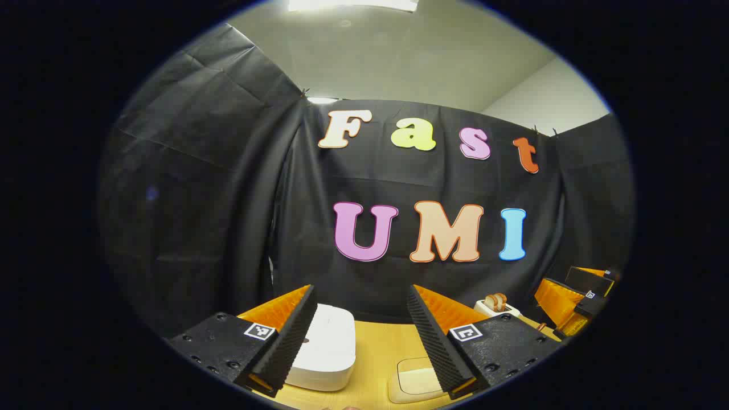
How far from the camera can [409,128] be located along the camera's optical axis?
2.810 ft

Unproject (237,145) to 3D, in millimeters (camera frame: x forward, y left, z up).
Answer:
(540, 488, 278)

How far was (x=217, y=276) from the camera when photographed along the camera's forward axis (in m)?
0.462

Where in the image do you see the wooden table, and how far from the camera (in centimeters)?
[379, 341], 49.7 centimeters

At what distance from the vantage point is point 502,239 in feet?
2.228

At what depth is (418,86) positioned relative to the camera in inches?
62.13

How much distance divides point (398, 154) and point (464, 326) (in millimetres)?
866

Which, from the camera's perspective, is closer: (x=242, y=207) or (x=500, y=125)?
(x=242, y=207)

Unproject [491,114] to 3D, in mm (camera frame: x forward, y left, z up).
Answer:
(1550, -1588, 1339)

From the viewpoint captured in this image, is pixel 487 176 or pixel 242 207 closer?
pixel 242 207

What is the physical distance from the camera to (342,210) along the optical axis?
2.769 feet

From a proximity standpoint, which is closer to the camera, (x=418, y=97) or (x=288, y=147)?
(x=288, y=147)

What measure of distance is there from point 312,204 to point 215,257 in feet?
1.749

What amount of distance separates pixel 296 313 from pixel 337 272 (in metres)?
0.738

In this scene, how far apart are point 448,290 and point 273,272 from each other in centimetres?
83.4

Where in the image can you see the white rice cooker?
[324,353]

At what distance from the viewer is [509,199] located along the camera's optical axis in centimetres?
69.8

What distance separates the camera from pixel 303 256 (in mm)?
784

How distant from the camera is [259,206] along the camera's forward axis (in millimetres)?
712
